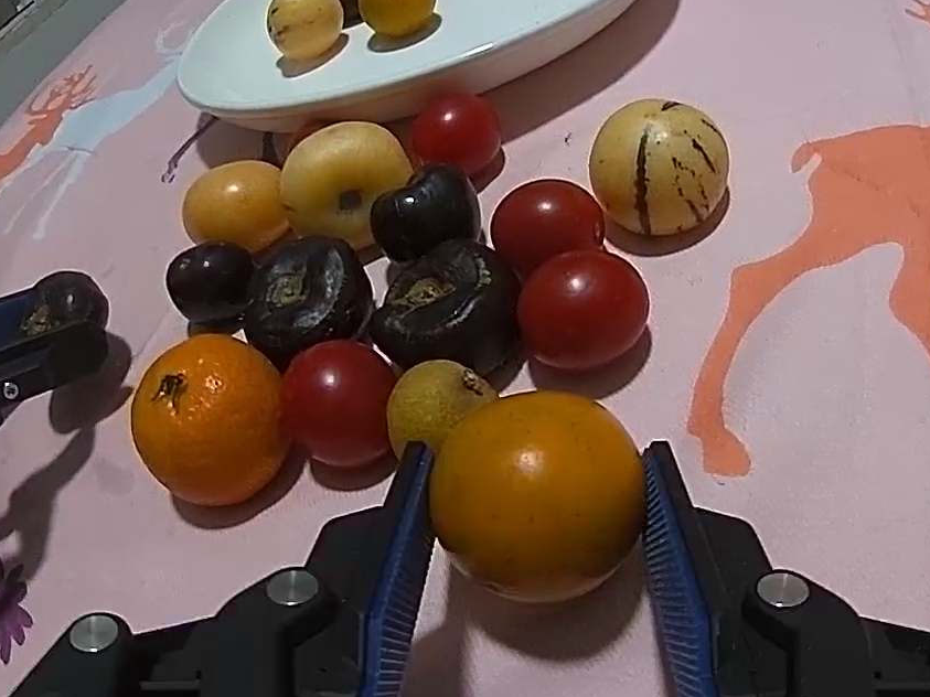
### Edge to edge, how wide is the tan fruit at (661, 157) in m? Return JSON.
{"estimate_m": 0.039}

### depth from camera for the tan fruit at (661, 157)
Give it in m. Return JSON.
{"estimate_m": 0.176}

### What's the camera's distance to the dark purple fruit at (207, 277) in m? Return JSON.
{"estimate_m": 0.197}

